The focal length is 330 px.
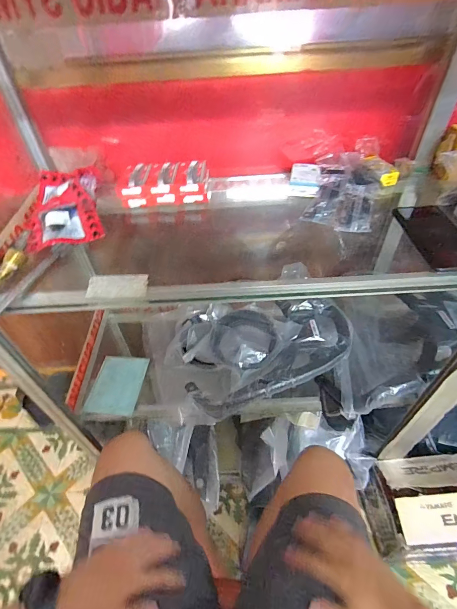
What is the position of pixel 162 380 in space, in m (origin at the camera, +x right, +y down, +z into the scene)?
(-0.157, 0.181, 0.777)

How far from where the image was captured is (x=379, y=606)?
420 millimetres

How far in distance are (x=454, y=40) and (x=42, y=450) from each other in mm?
1518

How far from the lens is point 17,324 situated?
3.323 feet

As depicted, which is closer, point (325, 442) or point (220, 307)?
point (220, 307)

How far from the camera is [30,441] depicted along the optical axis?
1.163m

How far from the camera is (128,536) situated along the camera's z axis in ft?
1.655

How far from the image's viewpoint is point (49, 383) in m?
1.145

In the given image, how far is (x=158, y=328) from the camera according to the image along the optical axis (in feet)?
2.877

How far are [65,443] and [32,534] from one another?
0.266 metres

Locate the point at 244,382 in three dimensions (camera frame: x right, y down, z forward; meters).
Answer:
(0.033, 0.164, 0.685)

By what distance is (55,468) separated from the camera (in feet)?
3.613

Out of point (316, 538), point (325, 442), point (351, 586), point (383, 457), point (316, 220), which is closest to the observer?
point (351, 586)

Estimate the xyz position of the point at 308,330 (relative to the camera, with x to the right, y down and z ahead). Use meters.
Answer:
(0.186, 0.060, 0.758)

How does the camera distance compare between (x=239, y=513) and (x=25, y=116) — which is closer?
(x=25, y=116)

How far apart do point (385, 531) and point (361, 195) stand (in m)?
0.859

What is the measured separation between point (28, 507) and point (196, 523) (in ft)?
2.108

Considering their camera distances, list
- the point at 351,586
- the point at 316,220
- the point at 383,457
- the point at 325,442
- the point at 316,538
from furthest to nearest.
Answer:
1. the point at 325,442
2. the point at 383,457
3. the point at 316,220
4. the point at 316,538
5. the point at 351,586

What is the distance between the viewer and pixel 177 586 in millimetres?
470

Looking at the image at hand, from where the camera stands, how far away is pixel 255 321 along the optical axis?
30.90 inches

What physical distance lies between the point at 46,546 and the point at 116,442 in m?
0.613

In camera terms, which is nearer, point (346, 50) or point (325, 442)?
point (346, 50)

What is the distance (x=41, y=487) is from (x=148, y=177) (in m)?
1.035
